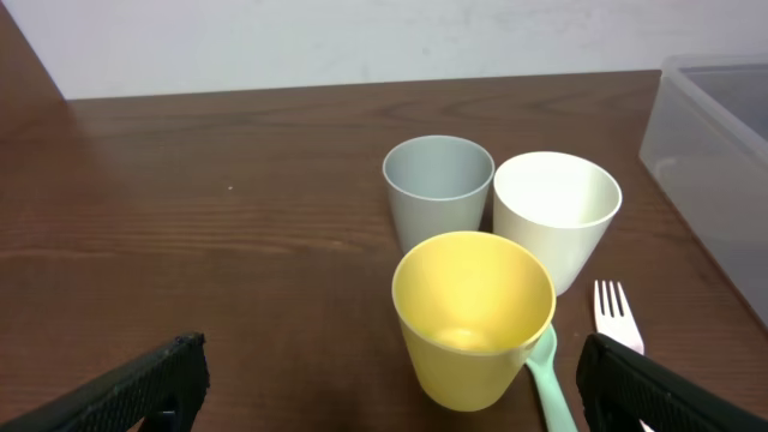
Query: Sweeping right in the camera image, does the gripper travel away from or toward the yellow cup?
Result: Toward
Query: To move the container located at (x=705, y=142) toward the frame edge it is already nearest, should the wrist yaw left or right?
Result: Left
